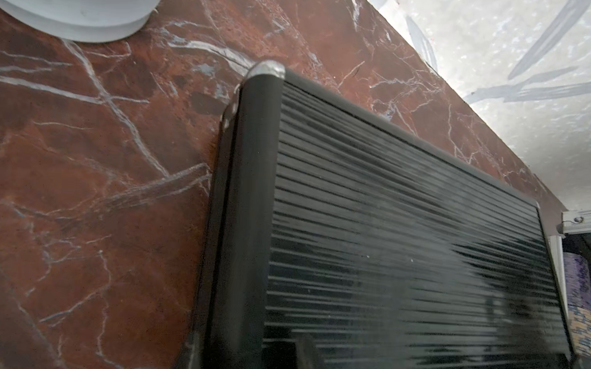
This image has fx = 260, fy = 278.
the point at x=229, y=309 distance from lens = 0.085 meters
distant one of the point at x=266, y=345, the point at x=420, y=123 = the point at x=420, y=123
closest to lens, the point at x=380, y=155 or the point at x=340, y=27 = the point at x=380, y=155
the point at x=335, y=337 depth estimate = 0.104 meters
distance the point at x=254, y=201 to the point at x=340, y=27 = 0.249 meters
